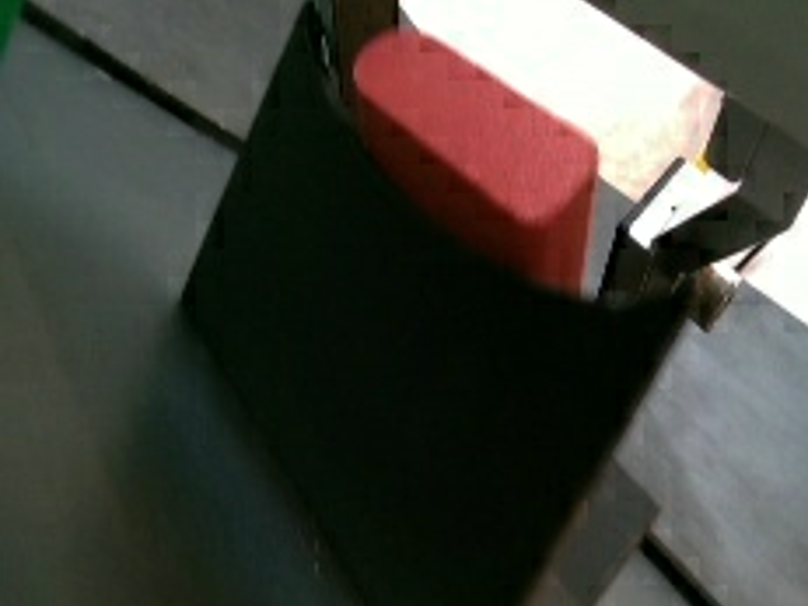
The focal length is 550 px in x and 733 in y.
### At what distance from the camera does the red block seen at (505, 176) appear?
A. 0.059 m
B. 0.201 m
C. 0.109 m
C. 0.109 m

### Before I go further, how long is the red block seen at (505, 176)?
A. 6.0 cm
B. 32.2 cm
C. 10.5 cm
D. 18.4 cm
A. 6.0 cm

